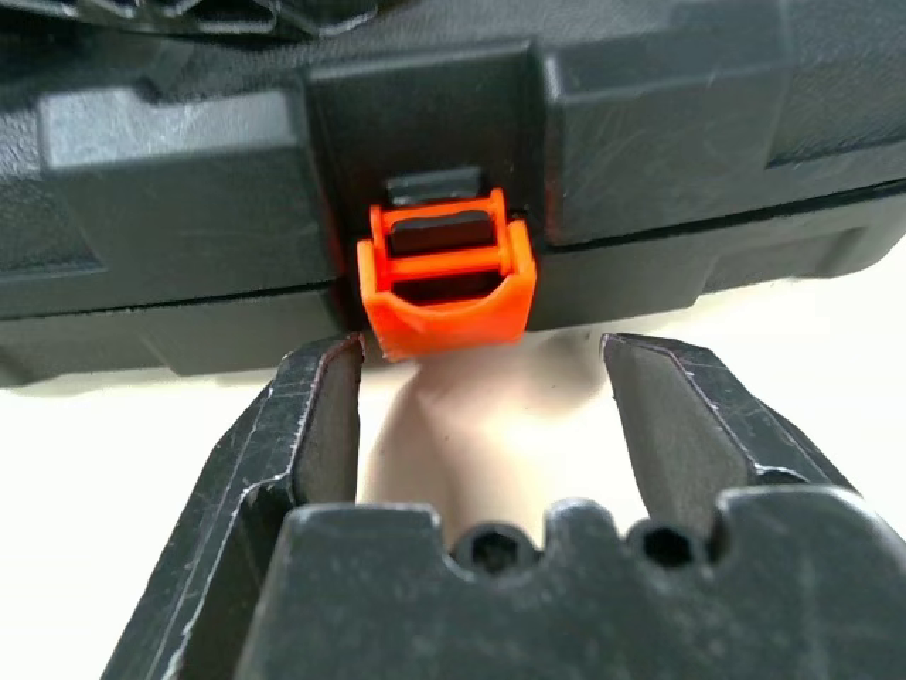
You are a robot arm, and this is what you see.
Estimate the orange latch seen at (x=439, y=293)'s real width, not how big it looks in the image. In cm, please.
around 2.8cm
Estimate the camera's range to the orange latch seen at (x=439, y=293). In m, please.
around 0.098m
